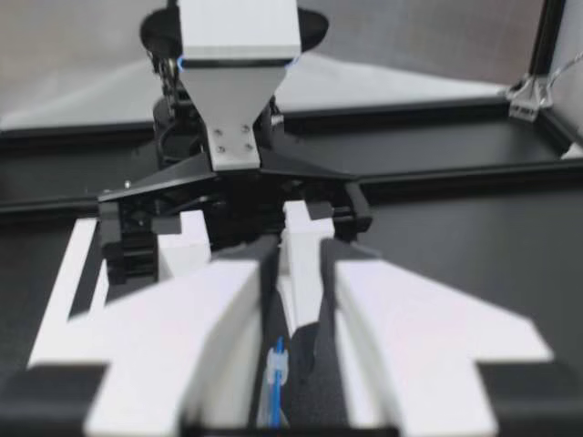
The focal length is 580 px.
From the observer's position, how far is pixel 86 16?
80.6cm

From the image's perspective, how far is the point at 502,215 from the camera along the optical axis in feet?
2.028

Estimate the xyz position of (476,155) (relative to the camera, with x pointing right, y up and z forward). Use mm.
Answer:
(237, 91, 732)

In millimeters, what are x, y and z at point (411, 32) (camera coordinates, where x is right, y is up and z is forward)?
(192, 307, 911)

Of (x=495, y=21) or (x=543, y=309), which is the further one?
(x=495, y=21)

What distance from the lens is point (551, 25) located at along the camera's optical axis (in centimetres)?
84.3

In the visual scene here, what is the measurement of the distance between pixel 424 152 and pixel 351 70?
0.269 metres

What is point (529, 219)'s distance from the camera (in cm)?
60.8

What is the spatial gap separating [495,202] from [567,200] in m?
0.080

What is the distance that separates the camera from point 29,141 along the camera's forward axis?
77.0 centimetres

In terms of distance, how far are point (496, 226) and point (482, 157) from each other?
15.5cm

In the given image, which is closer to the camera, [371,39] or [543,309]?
[543,309]

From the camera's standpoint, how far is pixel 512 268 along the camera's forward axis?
1.777 feet

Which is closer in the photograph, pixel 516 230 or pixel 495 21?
pixel 516 230

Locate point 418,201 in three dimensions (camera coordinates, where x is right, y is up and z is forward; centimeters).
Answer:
(14.4, 2.8, 64.4)

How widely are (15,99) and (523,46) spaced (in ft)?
2.545

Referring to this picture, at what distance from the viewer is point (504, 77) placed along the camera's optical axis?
93.3 centimetres

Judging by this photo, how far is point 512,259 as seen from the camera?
552mm

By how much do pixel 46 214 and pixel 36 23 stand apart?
1.077 ft

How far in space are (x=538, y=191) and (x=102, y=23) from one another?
61.9 cm

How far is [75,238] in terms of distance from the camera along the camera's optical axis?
596mm
